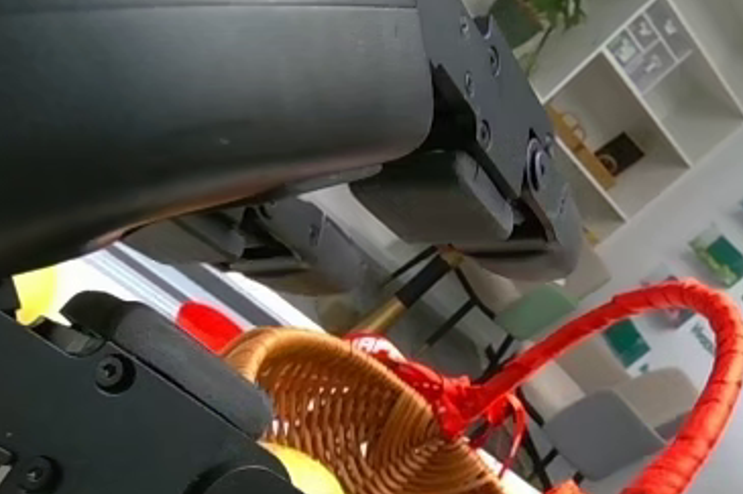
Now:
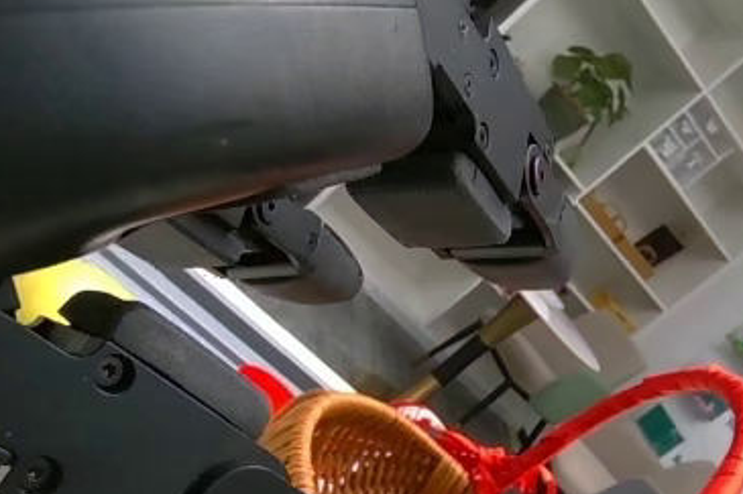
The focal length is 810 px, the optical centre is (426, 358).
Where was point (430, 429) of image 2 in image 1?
[389, 362]
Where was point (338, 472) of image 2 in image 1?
[293, 413]
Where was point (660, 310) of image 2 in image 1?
[622, 220]
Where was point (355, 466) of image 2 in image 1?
[310, 405]
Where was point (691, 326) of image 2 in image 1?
[653, 235]
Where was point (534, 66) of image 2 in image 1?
out of view
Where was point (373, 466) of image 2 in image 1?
[330, 404]
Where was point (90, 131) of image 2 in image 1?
on the gripper
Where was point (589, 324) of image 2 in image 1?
hidden
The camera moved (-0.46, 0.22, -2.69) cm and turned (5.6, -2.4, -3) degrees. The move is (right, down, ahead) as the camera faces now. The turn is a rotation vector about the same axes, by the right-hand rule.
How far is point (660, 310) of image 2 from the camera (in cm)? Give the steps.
Match in image 1: (622, 220)
Lens distortion: small
Without the rotation = (622, 220) rotated by (-5.6, 2.4, 3) degrees = (661, 311)
Shift in x = 661 - 660 = 1 px, too small to triangulate
Depth ≈ 408.1 cm
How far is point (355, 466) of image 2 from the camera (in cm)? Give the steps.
Match in image 1: (310, 405)
Lens distortion: small
Without the rotation = (310, 405) rotated by (-5.6, 2.4, 3) degrees = (339, 479)
Shift in x = 339 - 355 = -16 px
Pixels from centre = 339 - 426 = -87 px
Depth = (focal length × move right - pixels from centre × move ahead) / shift = (810 × (-0.46) - (-87) × (-2.69)) / (-16) = (-372.6 - 234.03) / (-16) = -606.63 / (-16) = 37.9 cm
